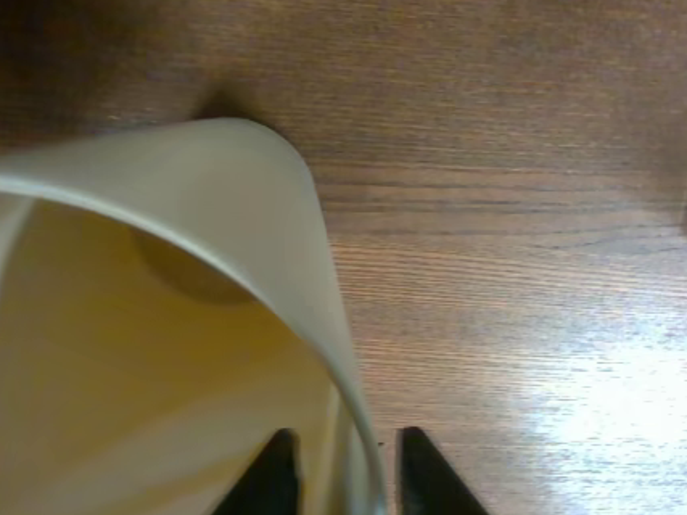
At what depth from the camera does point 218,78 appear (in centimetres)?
20.9

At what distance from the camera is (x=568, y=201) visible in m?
0.228

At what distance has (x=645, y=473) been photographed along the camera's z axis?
27.9cm

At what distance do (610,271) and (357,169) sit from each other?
0.127 metres

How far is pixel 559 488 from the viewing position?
28.0 cm

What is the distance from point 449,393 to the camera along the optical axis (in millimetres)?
259

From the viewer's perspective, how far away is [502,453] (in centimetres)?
27.2

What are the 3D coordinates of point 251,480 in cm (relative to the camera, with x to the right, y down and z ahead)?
(-1.3, 3.1, 7.2)

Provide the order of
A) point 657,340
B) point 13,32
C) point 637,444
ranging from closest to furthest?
1. point 13,32
2. point 657,340
3. point 637,444

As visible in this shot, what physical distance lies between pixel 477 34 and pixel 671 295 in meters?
0.153

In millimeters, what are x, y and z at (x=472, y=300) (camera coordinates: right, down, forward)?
(60, 20, 242)

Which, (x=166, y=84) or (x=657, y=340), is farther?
(x=657, y=340)

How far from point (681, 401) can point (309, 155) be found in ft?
0.745

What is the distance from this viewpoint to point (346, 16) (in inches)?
7.97

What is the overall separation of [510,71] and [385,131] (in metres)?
0.055

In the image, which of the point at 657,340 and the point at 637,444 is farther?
the point at 637,444

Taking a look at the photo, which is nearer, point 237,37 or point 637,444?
point 237,37

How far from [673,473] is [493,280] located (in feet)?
0.532

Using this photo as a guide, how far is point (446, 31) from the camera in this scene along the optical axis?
205 mm

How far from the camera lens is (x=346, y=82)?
210 millimetres

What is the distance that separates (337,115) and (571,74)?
97 mm

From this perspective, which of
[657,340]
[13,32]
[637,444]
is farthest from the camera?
[637,444]

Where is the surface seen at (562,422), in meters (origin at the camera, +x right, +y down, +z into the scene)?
(0.114, 0.086, 0.266)
